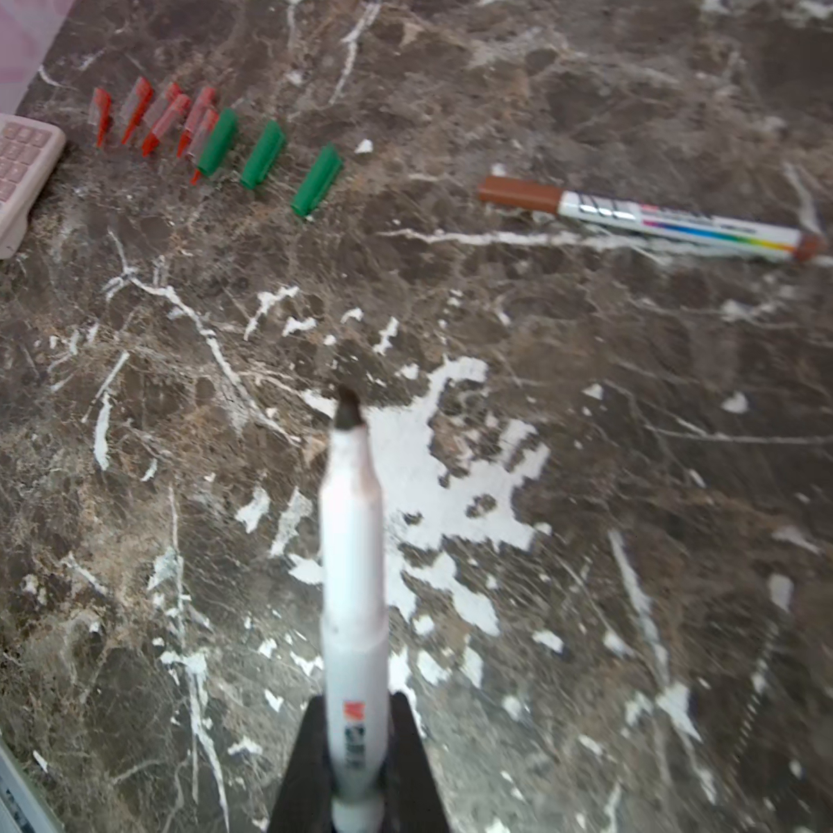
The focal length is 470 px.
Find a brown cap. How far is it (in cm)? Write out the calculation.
Location: (510, 192)
Opposite edges: (480, 186), (559, 201)
Apparent size = √((559 - 480)² + (201 - 186)²) = 80 px
True size ≈ 4.0 cm
Depth = focal length × true size / apparent size = 470 × 4.0 / 80 = 23.5 cm
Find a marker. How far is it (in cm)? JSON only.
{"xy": [348, 495], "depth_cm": 6.9}
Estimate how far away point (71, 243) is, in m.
0.367
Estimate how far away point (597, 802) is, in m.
0.183
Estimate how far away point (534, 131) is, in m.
0.247
